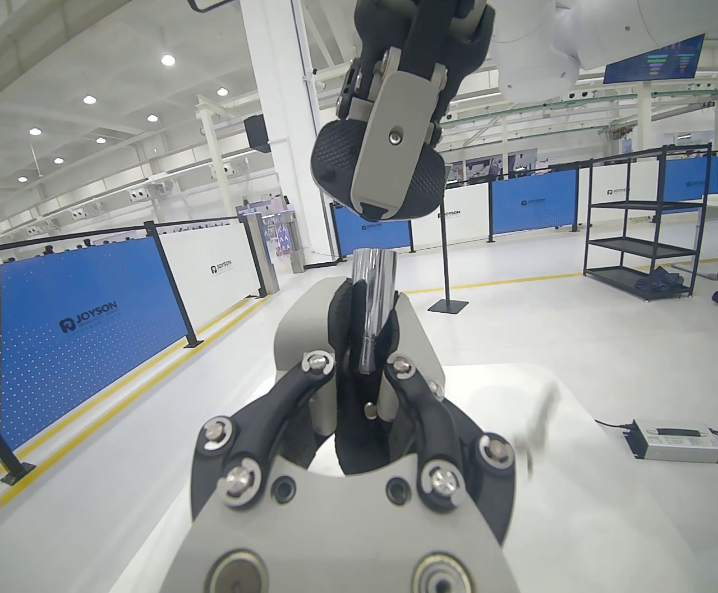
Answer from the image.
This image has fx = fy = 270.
[request] Which lies at the greater depth: the surface at (542, 162) or the surface at (576, 246)?
[reply] The surface at (542, 162)
[request] Could you estimate how far the table at (589, 523) is from the camera? I need it in centimetres. Round it. Write numbers in words.
[reply] Twenty-five centimetres
[request] Where along the depth axis is the lock at (374, 282), counting from the camera? I need it in centimetres. Round it. Write numbers in words.
[reply] Eleven centimetres
[request] Any idea how far the lock at (374, 282) is from the surface at (54, 302)? I need it in centimetres. Round it. Write numbers in words.
[reply] Two hundred twenty-nine centimetres
[request] Checking: how far is the surface at (54, 302) from my camera right now? I need it in centimetres. Round it. Write numbers in words.
[reply] One hundred fifty-three centimetres
[request] From where this photo was taken, how far away is the surface at (304, 68)? I need it in centimetres. Round it. Write numbers in words.
[reply] Four hundred three centimetres
